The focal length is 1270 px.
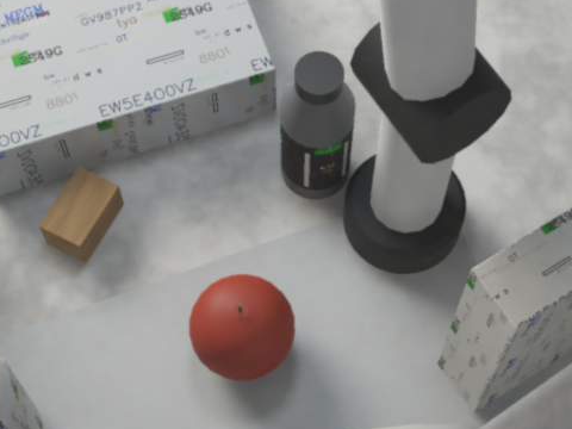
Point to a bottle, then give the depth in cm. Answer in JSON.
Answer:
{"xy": [316, 128], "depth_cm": 78.0}

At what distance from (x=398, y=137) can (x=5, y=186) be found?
0.962ft

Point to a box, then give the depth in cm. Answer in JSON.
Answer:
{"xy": [541, 297], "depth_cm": 66.0}

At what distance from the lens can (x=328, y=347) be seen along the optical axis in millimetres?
823

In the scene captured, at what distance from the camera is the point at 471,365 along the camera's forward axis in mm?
754

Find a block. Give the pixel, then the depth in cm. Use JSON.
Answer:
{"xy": [81, 215], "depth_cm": 83.0}

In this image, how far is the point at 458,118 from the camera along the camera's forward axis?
2.166 feet

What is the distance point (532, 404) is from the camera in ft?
1.478

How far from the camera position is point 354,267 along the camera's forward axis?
2.775ft

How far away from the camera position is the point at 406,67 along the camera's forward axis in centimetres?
62.8

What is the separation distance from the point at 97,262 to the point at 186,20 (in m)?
0.173

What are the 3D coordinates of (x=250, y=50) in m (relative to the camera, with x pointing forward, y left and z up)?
(0.849, 0.023, 0.109)

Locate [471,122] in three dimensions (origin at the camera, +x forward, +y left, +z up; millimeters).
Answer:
(676, -99, 49)

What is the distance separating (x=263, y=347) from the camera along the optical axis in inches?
30.24

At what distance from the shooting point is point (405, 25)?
1.926ft
